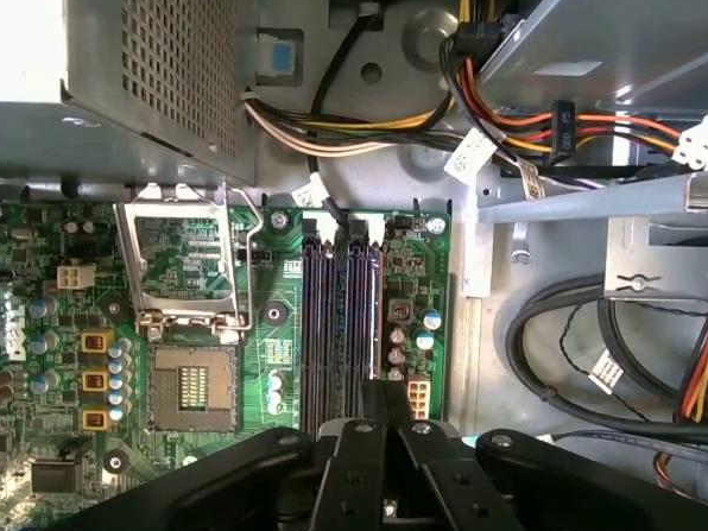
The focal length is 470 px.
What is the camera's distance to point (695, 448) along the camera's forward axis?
21.6 centimetres

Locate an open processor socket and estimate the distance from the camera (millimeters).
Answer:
(188, 386), 221 millimeters

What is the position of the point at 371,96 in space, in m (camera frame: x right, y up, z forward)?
(0.008, 0.080, 0.222)

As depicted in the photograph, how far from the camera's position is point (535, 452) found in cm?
10.5

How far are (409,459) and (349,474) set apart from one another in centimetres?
1.7

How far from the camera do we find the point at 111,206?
21.5cm

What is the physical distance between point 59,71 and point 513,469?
0.115 metres

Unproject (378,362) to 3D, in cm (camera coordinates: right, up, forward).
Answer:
(1.1, -4.4, 21.0)

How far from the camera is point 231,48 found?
17.3 centimetres

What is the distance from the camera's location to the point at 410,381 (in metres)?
0.211

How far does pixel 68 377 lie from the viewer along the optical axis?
22.0 cm

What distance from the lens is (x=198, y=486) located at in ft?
0.289

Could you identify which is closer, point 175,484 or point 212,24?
point 175,484

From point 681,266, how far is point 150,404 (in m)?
0.234

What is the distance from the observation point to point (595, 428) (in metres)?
0.235

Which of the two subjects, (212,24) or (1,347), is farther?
(1,347)

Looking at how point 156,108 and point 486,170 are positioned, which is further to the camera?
point 486,170

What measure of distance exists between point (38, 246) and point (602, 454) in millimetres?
292
